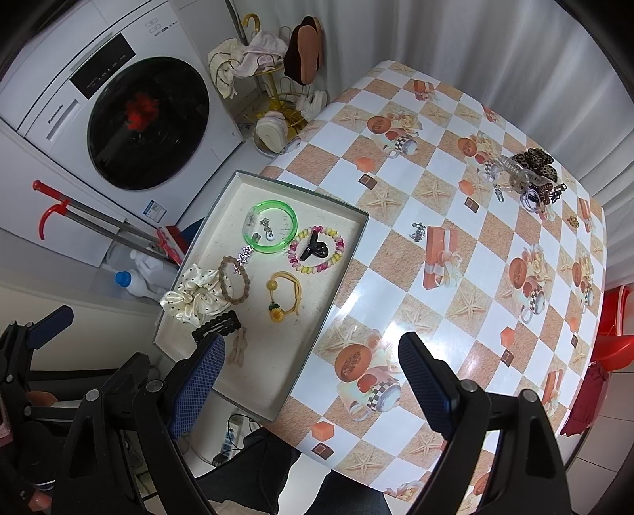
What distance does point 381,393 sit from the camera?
11.10 inches

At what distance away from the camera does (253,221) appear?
0.338 m

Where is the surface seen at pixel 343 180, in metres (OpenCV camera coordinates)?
(0.051, -0.139, 0.354)

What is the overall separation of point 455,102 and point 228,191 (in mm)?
524

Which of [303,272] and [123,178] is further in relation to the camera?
[123,178]

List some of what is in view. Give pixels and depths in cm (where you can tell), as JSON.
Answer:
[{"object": "small silver charm", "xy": [418, 231], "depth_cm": 32.5}, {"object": "shallow grey-rimmed tray", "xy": [277, 357], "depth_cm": 30.5}, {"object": "red stool", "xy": [614, 341]}, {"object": "green bangle", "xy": [274, 205]}, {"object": "dotted white scrunchie", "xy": [194, 297], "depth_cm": 31.6}]

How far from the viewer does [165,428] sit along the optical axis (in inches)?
2.14

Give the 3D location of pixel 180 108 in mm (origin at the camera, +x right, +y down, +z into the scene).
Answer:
(-469, -584, 644)

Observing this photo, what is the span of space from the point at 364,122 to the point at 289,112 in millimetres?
761

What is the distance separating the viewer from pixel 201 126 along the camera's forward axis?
2.593ft

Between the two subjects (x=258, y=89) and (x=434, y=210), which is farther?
(x=258, y=89)

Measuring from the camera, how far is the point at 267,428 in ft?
0.933

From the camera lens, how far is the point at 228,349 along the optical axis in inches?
12.30

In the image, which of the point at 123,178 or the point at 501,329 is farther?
the point at 123,178

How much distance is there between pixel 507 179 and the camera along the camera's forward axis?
1.074 feet

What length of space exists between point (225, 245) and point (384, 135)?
326mm

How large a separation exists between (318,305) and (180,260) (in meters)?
0.669

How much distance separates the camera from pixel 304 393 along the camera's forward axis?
29.3cm
